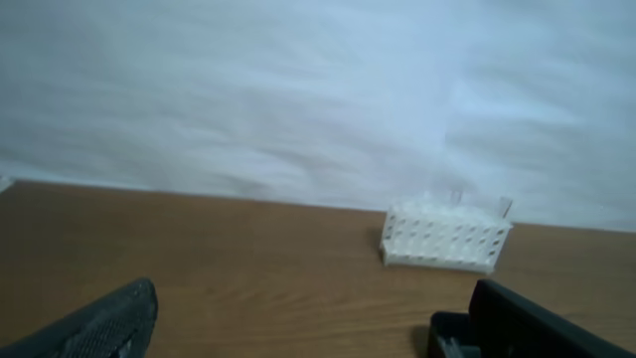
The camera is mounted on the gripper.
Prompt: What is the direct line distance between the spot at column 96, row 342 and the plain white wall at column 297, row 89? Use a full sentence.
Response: The direct distance between the spot at column 96, row 342 and the plain white wall at column 297, row 89 works out to 0.554 m.

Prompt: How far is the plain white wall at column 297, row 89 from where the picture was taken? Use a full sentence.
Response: Measured from the camera, the plain white wall at column 297, row 89 is 0.587 m away.

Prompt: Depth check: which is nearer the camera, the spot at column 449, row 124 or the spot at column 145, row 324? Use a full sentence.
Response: Measured from the camera, the closer of the spot at column 449, row 124 and the spot at column 145, row 324 is the spot at column 145, row 324.

